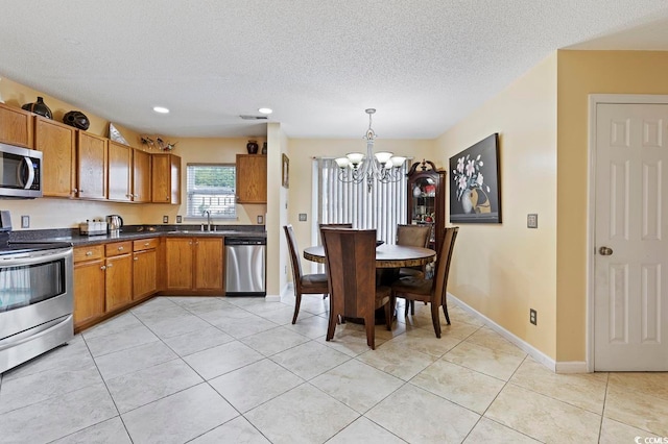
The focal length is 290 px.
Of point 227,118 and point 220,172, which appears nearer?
point 227,118

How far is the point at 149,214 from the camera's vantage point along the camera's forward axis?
4699mm

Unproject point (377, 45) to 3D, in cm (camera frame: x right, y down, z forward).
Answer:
(32, -129, 213)

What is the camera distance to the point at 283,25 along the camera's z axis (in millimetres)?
1931

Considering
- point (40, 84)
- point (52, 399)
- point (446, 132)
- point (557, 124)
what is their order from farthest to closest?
point (446, 132) > point (40, 84) > point (557, 124) > point (52, 399)

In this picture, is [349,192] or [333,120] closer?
[333,120]

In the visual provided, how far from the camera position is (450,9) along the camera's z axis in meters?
1.77

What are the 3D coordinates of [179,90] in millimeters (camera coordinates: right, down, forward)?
(-1561, -1330, 2955)

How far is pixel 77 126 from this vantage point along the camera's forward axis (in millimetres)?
3322

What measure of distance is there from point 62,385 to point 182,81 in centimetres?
259

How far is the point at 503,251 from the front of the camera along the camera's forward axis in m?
2.87

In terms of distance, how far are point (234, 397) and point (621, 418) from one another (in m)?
2.30

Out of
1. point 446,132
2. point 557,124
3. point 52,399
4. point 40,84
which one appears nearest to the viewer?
point 52,399

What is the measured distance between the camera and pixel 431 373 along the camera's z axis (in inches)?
85.1

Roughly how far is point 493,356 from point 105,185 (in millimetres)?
4586

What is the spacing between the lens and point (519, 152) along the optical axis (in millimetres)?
2654

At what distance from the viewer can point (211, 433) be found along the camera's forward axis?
1.56 m

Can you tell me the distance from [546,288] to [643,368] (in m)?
0.86

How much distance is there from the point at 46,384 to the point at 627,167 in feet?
14.6

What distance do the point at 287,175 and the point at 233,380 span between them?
3065 millimetres

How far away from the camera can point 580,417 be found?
1.70m

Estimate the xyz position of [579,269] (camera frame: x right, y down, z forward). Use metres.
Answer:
(1.86, 0.36, 2.22)
